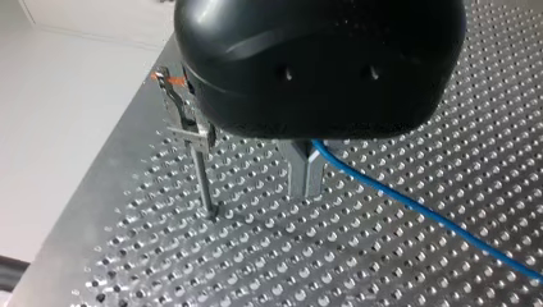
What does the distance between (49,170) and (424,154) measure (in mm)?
1194

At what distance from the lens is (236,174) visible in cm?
40.2

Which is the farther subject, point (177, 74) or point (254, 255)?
point (177, 74)

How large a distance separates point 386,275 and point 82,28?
1.63m

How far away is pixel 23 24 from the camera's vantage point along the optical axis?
64.77 inches

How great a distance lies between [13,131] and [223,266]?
1.30 meters

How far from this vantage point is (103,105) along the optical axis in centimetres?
139.5

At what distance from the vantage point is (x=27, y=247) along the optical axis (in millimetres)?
1093

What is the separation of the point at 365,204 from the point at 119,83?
4.283 feet

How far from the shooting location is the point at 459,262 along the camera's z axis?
0.35 m

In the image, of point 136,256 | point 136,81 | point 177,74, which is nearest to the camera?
point 136,256

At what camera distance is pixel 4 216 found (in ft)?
3.74

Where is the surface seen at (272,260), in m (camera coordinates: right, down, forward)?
(-0.002, 0.088, 0.349)

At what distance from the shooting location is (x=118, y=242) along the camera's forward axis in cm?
35.5

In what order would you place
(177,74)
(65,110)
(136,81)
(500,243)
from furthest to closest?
(136,81)
(65,110)
(177,74)
(500,243)

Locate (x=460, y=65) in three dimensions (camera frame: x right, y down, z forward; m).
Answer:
(0.247, -0.128, 0.521)

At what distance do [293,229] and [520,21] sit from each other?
50.2cm

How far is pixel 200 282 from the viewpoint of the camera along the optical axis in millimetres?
335

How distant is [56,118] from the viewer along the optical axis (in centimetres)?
135.7

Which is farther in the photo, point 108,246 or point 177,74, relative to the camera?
point 177,74

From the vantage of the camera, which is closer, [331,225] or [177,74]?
[331,225]

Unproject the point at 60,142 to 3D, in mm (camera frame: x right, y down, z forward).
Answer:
(-710, -65, 1299)

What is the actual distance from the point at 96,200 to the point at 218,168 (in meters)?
0.12
